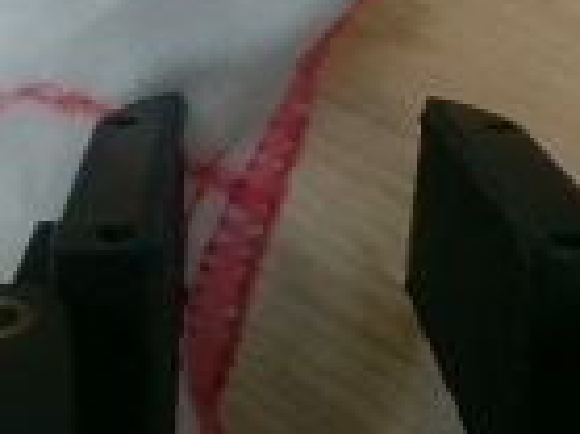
What's the range from the camera to pixel x=110, y=369?
a. 20 inches
b. 5 inches
c. 3 inches
d. 10 inches
c
If you measured straight from pixel x=223, y=402 to pixel x=118, y=39 with a ruler, what would you get?
a. 2 inches
b. 4 inches
c. 1 inch
d. 9 inches
a
Please tell me the depth of pixel x=118, y=39 as seen from the camera.
a. 5 inches
b. 3 inches
a
